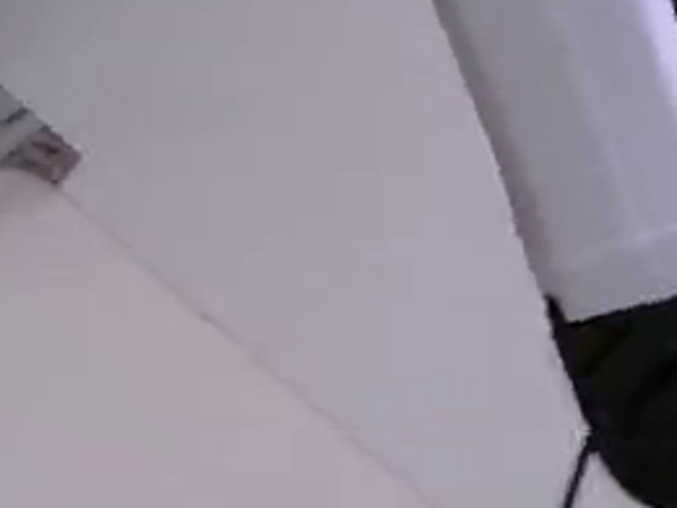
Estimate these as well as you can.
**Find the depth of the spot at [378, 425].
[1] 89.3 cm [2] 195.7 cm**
1

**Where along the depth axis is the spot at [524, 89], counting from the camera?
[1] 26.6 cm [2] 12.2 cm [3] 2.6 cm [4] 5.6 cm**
1

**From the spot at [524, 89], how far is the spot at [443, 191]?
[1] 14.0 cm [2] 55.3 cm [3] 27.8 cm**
2

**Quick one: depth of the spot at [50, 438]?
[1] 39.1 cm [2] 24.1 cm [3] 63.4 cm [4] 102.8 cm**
3

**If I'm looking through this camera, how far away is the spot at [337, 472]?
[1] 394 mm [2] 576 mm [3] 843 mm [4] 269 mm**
3

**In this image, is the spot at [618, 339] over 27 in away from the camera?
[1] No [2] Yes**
1

